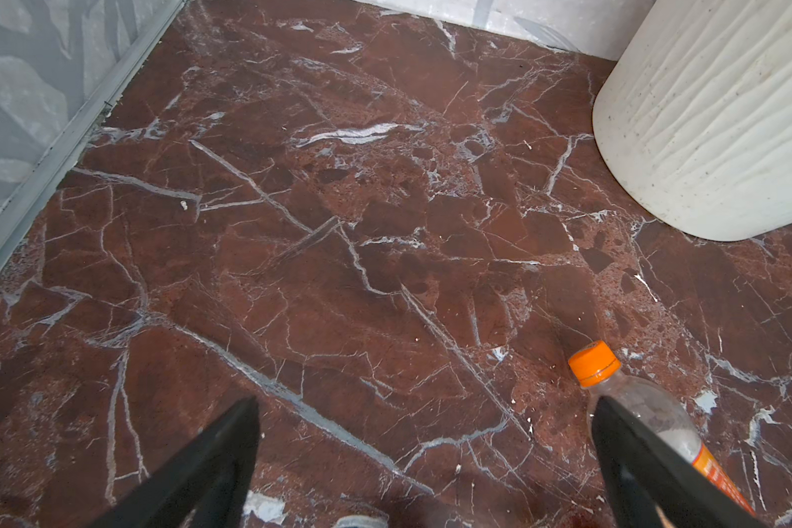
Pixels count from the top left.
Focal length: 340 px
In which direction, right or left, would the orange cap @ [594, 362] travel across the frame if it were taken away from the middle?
Right.
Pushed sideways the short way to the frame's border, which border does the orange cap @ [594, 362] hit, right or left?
Right.
